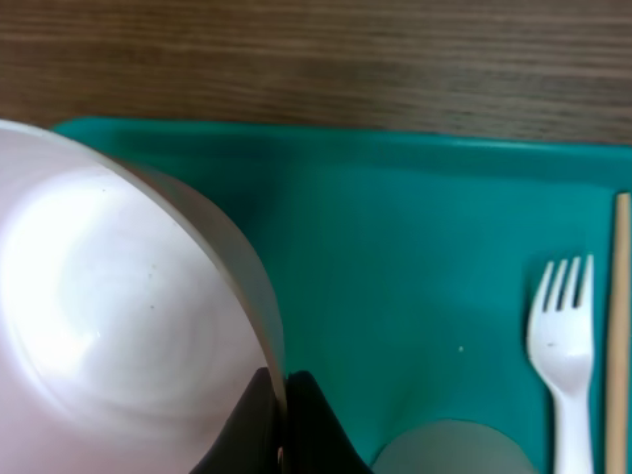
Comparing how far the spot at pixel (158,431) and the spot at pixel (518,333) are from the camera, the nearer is the spot at pixel (158,431).
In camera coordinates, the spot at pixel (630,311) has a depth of 17.5 centimetres.
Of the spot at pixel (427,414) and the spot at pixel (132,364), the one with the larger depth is the spot at pixel (427,414).
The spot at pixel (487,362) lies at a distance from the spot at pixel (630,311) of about 5.7 centimetres.
